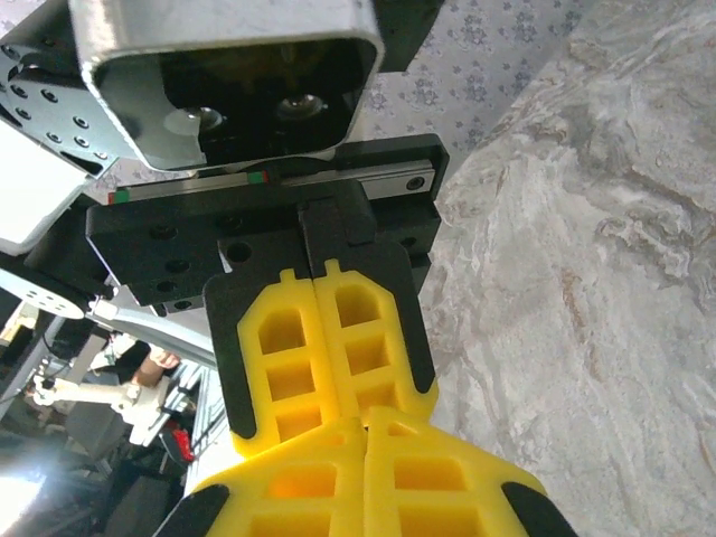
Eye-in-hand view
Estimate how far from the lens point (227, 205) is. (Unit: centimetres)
11.0cm.
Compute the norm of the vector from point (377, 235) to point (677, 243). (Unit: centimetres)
35.7cm.
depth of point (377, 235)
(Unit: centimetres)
11.4cm.
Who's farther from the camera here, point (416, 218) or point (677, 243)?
Point (677, 243).
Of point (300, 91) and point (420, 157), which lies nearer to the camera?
Point (300, 91).
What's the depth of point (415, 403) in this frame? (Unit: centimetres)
10.4cm.
